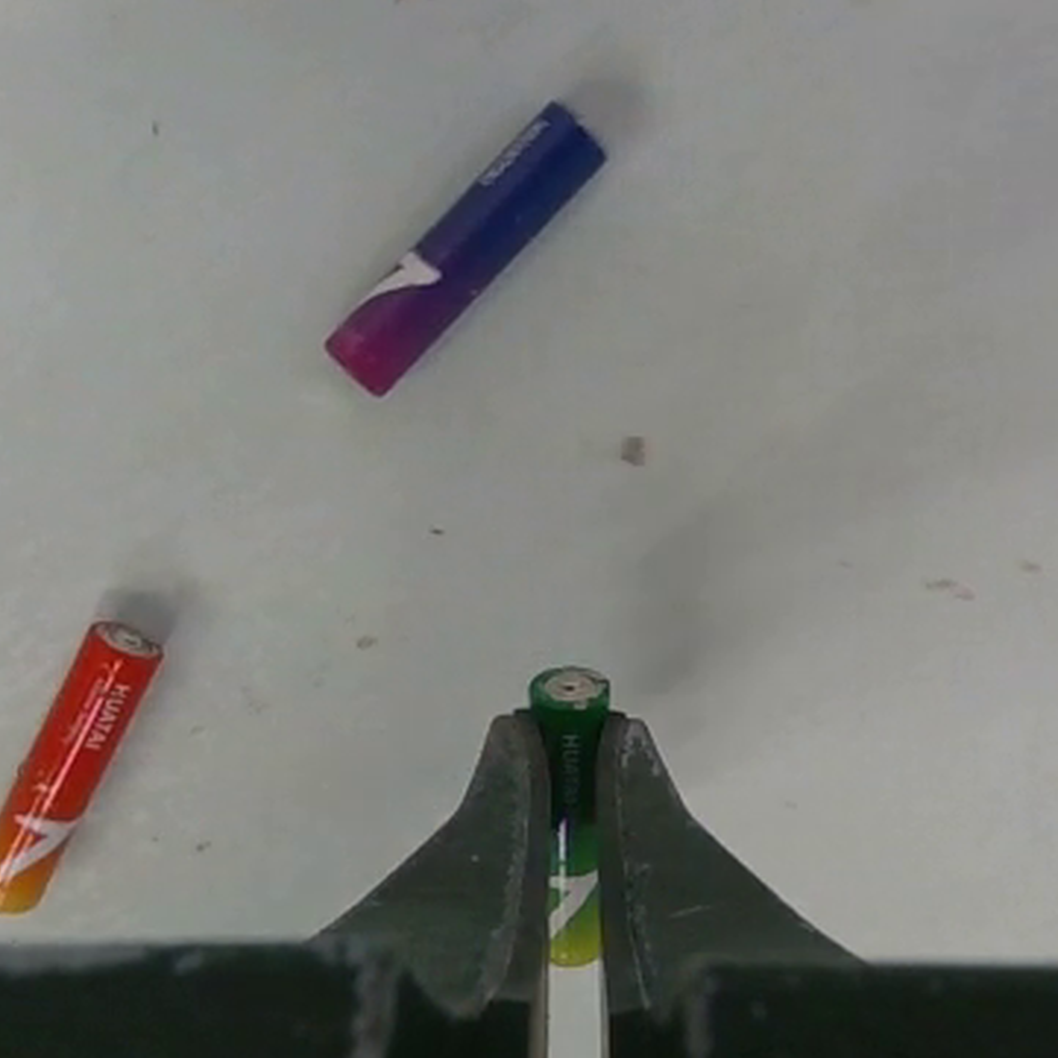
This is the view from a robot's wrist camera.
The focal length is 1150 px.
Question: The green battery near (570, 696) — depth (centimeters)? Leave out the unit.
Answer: 14

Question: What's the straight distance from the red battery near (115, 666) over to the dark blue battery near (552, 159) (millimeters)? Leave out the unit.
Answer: 86

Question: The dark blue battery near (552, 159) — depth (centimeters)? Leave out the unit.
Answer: 14

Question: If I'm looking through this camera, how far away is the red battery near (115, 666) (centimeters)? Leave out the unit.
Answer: 15

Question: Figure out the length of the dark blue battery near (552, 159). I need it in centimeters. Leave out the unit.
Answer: 4

